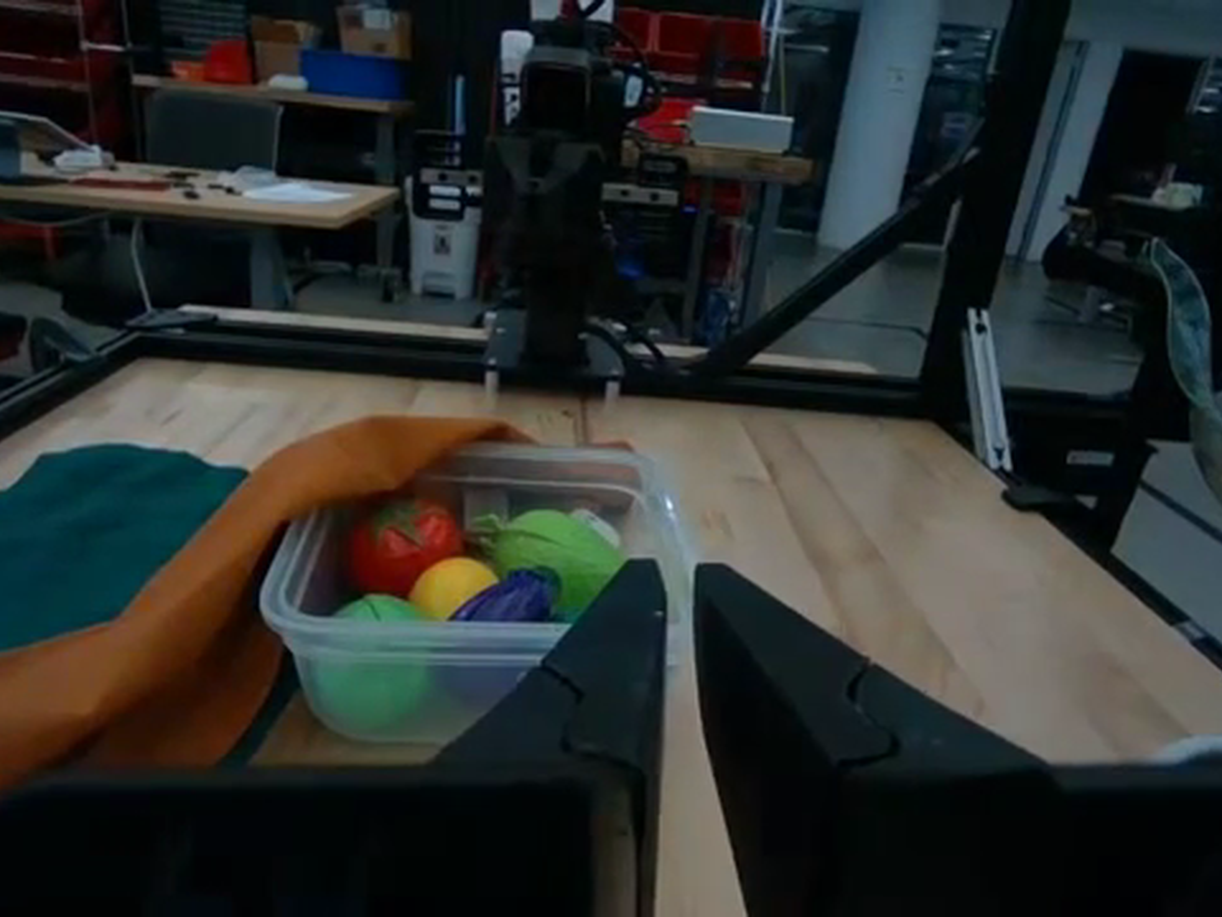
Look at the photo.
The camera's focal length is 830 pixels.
To be horizontally centred in the photo, the red tomato at (x=408, y=536) would need to move right.
Seen from the camera, the offset of the red tomato at (x=408, y=536) from the produce at (x=538, y=543) is 60 mm to the left, 4 mm up and 7 mm back.
